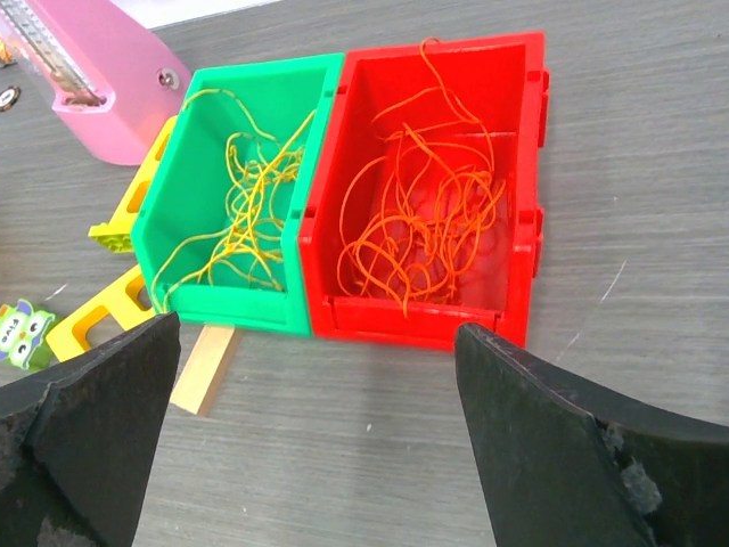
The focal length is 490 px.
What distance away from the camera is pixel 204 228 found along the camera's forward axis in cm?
35.9

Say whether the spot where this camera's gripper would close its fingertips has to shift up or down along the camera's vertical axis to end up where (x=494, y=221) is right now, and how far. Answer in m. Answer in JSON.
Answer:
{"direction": "up", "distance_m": 0.051}

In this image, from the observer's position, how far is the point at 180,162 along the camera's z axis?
339 mm

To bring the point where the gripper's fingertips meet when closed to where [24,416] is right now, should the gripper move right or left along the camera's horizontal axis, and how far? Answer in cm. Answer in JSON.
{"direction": "left", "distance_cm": 3.7}

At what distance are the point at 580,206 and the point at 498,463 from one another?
0.804ft

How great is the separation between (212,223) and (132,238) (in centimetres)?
6.8

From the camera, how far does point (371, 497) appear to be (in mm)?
280

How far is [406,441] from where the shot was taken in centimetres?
28.8

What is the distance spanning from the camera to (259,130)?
1.247 ft

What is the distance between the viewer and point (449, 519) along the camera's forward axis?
26.5 cm

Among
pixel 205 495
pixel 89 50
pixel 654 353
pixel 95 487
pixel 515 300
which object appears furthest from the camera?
pixel 89 50

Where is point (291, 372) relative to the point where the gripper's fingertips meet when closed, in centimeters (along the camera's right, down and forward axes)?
(-3.4, 4.8, 17.6)

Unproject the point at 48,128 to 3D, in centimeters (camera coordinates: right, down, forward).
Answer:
(-35.9, -16.5, 52.7)

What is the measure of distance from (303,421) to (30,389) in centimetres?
23.6

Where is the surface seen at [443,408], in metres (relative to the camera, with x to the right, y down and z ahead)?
(0.045, 0.078, 0.290)

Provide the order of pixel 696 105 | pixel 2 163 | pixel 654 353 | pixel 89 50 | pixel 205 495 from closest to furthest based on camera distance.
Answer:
pixel 654 353, pixel 205 495, pixel 696 105, pixel 89 50, pixel 2 163

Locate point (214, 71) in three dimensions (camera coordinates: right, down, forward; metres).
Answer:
(-0.112, -0.151, 0.358)

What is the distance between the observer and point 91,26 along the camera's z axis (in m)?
0.376

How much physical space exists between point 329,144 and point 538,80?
0.120 meters

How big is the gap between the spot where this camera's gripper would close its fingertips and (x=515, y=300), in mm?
134

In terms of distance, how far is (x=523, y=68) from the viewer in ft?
0.978

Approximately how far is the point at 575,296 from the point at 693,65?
0.598 feet

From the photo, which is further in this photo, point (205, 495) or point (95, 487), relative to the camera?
point (205, 495)

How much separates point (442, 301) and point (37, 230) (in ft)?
1.326

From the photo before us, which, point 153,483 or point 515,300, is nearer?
point 515,300

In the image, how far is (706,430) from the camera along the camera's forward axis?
7.4cm
